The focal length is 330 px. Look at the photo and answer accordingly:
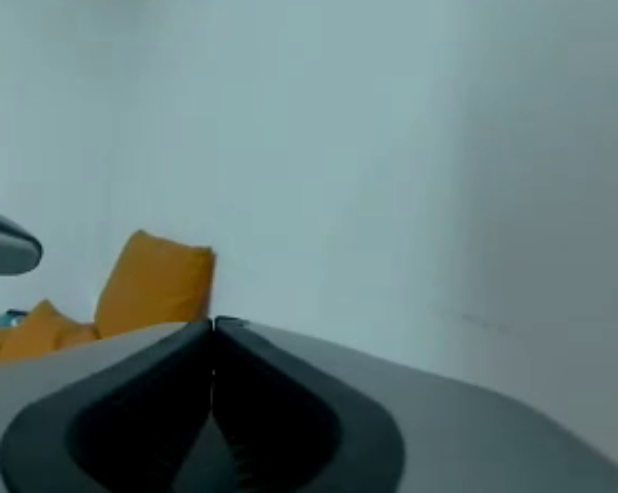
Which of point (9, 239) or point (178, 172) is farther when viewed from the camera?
point (178, 172)

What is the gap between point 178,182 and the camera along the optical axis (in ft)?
2.956

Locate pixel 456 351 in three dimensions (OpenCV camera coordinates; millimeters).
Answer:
(181, 131, 414)

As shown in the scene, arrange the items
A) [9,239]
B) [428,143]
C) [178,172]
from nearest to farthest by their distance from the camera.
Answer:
[9,239] < [428,143] < [178,172]

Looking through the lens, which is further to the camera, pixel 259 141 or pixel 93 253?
pixel 93 253

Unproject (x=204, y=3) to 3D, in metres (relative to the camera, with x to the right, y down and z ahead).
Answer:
(-0.282, -0.717, 0.765)

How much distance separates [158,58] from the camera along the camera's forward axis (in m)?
0.997

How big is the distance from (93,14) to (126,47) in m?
0.263

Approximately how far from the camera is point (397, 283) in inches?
18.30

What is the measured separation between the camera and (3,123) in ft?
3.434

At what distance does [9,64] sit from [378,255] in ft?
5.853

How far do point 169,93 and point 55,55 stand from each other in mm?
913

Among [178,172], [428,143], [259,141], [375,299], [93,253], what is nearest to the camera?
[428,143]

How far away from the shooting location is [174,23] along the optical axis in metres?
0.908

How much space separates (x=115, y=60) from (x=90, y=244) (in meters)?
1.029

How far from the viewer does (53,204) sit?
1327 millimetres

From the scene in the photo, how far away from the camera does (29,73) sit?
106.0 cm

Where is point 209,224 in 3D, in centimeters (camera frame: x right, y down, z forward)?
(-24.5, -4.9, 79.8)

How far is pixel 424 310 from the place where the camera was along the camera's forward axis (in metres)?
0.442

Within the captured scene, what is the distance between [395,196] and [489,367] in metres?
0.239

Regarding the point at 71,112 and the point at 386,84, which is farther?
the point at 71,112

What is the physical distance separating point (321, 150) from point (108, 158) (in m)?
1.415

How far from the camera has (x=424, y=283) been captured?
43.9 centimetres
